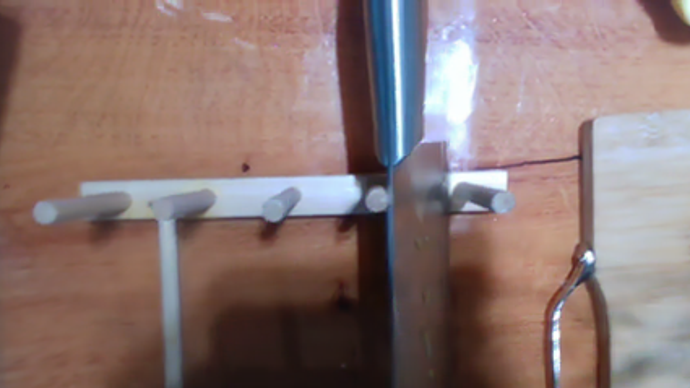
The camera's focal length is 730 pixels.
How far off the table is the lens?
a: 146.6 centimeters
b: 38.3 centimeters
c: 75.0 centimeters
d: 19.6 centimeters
b
